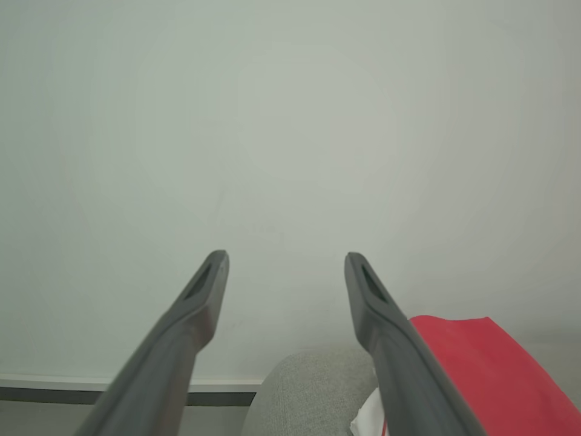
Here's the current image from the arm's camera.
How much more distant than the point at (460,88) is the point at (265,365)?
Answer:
The point at (265,365) sits 4.2 inches further back.
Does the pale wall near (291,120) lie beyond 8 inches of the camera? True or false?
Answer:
True
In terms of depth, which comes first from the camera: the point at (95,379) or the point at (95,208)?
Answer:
The point at (95,208).
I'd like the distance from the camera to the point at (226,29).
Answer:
It's about 18.4 inches away.
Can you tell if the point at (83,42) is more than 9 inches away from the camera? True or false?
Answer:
True
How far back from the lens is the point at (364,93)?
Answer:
That's 20.3 inches.
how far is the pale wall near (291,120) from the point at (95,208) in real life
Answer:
roughly 14.5 inches
